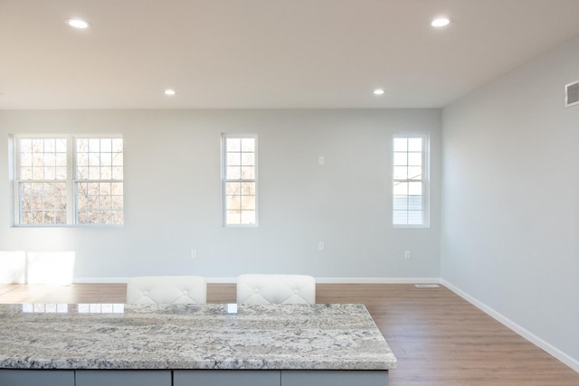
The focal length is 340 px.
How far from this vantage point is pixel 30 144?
17.3ft

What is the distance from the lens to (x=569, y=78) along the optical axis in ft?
8.94

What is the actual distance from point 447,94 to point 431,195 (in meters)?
1.51

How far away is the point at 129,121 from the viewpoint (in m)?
5.08

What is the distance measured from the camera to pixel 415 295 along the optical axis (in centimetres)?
454

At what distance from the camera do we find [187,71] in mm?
3416

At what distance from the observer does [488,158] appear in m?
3.89

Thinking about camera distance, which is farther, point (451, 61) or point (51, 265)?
point (51, 265)

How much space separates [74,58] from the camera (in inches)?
121

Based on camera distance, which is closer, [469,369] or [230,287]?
[469,369]

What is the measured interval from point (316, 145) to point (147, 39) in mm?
2879

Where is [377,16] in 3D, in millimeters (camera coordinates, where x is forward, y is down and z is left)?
(2318, -1189, -594)

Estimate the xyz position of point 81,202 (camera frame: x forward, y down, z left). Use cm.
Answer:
(524, 15, 316)

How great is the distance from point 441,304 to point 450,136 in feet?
7.49

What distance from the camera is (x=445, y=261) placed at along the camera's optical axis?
195 inches

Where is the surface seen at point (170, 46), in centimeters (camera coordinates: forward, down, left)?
(280, -119, 97)

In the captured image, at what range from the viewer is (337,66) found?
3264 mm

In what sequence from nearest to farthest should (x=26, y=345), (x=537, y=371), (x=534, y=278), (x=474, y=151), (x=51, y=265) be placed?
(x=26, y=345)
(x=537, y=371)
(x=534, y=278)
(x=474, y=151)
(x=51, y=265)

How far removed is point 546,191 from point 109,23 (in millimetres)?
3709

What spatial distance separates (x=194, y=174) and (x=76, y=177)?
1.83 meters

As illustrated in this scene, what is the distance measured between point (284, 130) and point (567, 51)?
10.7 ft

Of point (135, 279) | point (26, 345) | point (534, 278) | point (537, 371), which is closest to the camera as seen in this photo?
point (26, 345)
